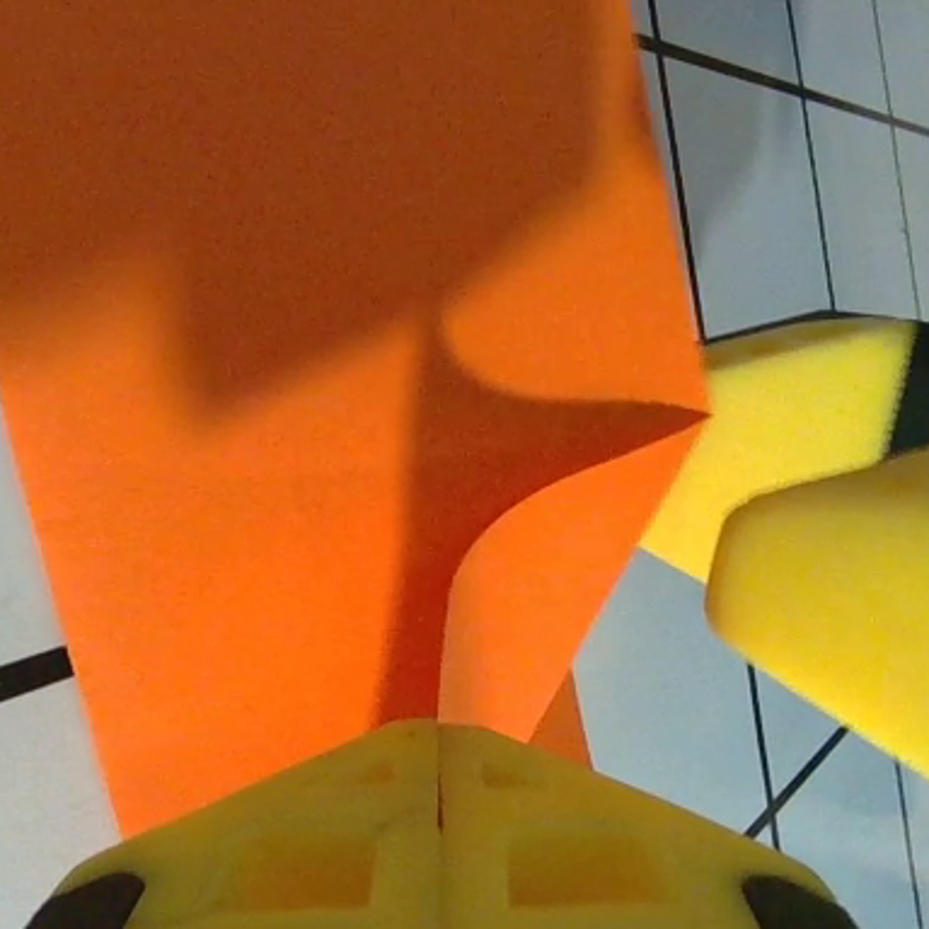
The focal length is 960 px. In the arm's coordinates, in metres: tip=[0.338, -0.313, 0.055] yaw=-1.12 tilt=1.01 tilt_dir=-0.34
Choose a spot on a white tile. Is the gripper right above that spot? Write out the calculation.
White tile: at (13, 782)
Going straight down, the gripper lands at: (201, 737)
Offset right in the image ≈ -0.020 m
Offset up in the image ≈ -0.004 m
Image right, in the arm's axes = (cos(yaw), sin(yaw)) = (cos(-1.12), sin(-1.12)) = (0.436, -0.900)
Image up, in the arm's axes = (-sin(yaw), cos(yaw)) = (0.900, 0.436)
Move = offset right · image right + offset up · image up = -0.020 · (0.436, -0.900) + (-0.004) · (0.900, 0.436) = (-0.012, 0.016) m
New position = tip + move = (0.338, -0.313) + (-0.012, 0.016) = (0.326, -0.297) m
Length of the move = √((-0.012)² + 0.016²) = 0.02000 m
Lined up (within 0.02 m)? 0.02000 ≥ 0.02, so no
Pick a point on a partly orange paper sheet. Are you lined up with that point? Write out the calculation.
Partly orange paper sheet: at (286, 129)
Going straight down, the gripper lands at: (201, 737)
Offset right in the image ≈ -0.001 m
Offset up in the image ≈ 0.076 m
Image right, in the arm's axes = (cos(yaw), sin(yaw)) = (cos(-1.12), sin(-1.12)) = (0.436, -0.900)
Image up, in the arm's axes = (-sin(yaw), cos(yaw)) = (0.900, 0.436)
Move = offset right · image right + offset up · image up = -0.001 · (0.436, -0.900) + 0.076 · (0.900, 0.436) = (0.068, 0.034) m
New position = tip + move = (0.338, -0.313) + (0.068, 0.034) = (0.406, -0.279) m
Length of the move = √(0.068² + 0.034²) = 0.076 m
Lined up (within 0.02 m)? 0.076 ≥ 0.02, so no
